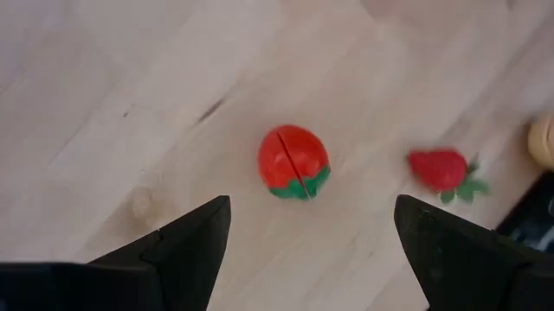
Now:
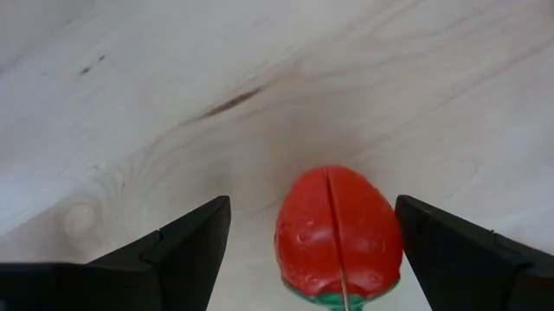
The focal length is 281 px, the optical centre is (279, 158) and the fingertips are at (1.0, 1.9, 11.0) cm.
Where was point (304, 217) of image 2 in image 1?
[270, 154]
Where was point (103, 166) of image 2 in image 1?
[147, 168]
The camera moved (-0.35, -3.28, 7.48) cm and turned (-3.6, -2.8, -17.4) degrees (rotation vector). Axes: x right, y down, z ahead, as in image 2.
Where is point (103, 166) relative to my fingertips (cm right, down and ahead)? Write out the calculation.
Match in image 1: (147, 168)
Lens distortion: small
With the camera's turn undone = (147, 168) rotated by (3.6, 2.8, 17.4) degrees = (168, 113)
Shift in x = 168 − 103 = 65 px
Pixels from centre = 168 − 279 = -111 px
Depth = (focal length × move right − pixels from centre × move ahead) ÷ shift = (281 × (-0.35) − (-111) × 7.48) ÷ 65 = (-98.35 − (-830.28)) ÷ 65 = 731.93 ÷ 65 = 11.3 cm
Right of the camera = (x − centre x) × depth ÷ focal length = (103 − 279) × 11.3 ÷ 281 = -7.1 cm
Down from the camera = (y − centre y) × depth ÷ focal length = (166 − 158) × 11.3 ÷ 281 = 0.3 cm
From the fingertips = (right, down, depth) − fingertips = (-7.1, 0.3, 11.3) − (1.0, 1.9, 11.0) = (-8.1, -1.6, 0.3) cm
Between the fingers? no
